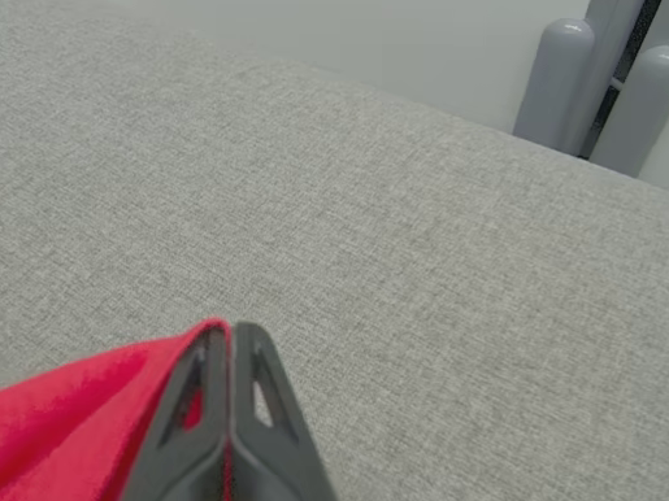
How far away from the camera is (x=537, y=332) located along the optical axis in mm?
213

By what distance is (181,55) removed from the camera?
0.320m

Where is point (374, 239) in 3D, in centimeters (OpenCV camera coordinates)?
(1.4, -0.4, 23.5)

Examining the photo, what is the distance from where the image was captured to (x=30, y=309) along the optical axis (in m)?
0.205

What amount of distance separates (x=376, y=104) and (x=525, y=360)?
0.451 feet

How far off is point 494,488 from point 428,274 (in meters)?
0.072

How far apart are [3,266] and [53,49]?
0.507 feet

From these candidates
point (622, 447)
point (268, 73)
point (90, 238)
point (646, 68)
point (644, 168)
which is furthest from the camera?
point (644, 168)

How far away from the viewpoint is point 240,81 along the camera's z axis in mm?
303

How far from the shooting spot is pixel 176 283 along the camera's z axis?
0.706ft

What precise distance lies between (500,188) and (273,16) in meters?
0.506

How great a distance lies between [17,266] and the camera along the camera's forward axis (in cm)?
21.7

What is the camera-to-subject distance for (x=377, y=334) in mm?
207

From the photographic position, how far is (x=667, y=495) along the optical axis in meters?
0.182

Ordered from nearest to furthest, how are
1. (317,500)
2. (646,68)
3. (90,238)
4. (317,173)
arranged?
(317,500), (90,238), (317,173), (646,68)

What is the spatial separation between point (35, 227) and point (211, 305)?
0.080 metres

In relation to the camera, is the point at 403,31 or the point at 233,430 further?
the point at 403,31

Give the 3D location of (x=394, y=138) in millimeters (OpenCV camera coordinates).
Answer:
(24, -47, 276)

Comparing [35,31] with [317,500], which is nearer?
[317,500]

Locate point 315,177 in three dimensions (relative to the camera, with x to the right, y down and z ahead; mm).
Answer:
(-8, -29, 256)

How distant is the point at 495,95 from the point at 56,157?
465 millimetres

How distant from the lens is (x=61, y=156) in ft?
0.846

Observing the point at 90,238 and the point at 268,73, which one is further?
the point at 268,73
